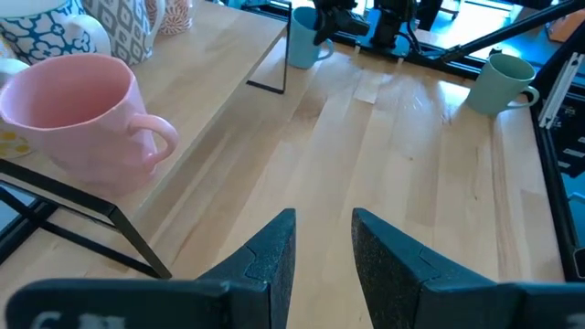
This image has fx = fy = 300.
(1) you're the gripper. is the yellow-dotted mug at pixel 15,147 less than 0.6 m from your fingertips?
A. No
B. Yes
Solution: B. Yes
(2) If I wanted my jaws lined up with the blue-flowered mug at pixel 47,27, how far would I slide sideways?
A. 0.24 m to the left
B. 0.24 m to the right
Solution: A. 0.24 m to the left
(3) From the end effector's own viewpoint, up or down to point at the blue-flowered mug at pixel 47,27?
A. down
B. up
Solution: B. up
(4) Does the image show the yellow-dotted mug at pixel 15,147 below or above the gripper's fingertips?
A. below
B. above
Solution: B. above
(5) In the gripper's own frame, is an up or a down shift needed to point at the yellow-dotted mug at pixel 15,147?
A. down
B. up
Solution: A. down
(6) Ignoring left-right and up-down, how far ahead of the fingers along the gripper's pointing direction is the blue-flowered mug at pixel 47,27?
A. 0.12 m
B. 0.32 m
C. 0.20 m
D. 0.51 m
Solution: C. 0.20 m
